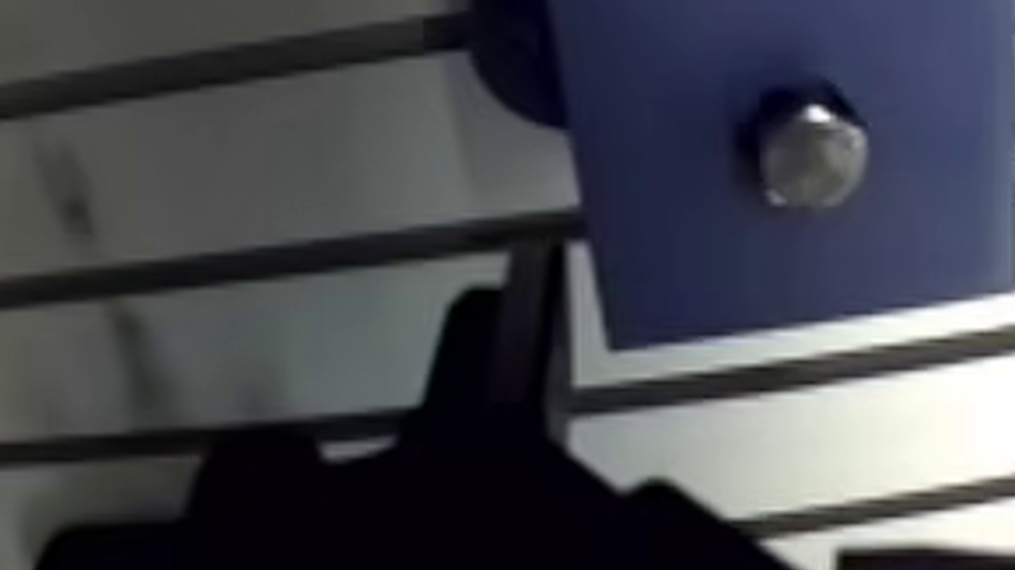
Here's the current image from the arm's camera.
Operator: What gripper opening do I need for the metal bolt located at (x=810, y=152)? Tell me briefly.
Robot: 1.8 cm or so.
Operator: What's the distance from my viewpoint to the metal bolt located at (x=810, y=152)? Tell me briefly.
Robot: Somewhere near 21.1 cm.
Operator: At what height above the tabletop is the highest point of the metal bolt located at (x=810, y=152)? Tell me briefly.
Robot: It reaches 7.9 cm.
